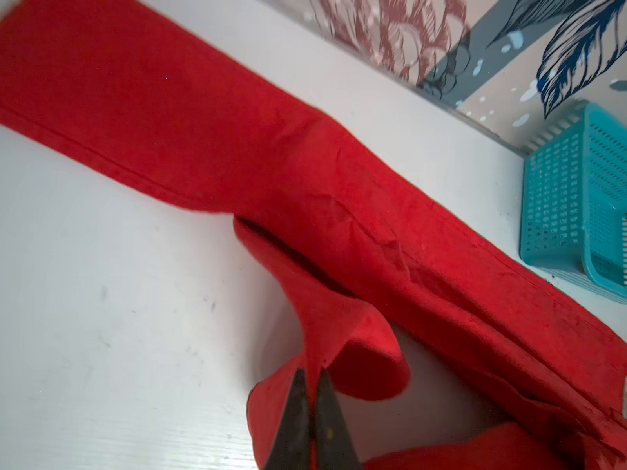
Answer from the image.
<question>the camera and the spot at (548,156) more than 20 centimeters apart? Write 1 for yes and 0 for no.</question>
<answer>1</answer>
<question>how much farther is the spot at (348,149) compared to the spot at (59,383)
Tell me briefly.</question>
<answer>Around 12.5 centimeters deeper.</answer>
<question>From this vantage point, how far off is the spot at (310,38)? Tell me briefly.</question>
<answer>About 36.4 centimeters.</answer>
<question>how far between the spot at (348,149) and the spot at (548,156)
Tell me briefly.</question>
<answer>Roughly 36.3 centimeters.</answer>
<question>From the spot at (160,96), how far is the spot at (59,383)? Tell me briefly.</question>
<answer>Around 27.2 centimeters.</answer>
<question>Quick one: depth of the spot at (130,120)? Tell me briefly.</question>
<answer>Approximately 27.0 centimeters.</answer>
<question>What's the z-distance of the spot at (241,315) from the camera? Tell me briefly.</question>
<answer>Looks like 28.7 centimeters.</answer>
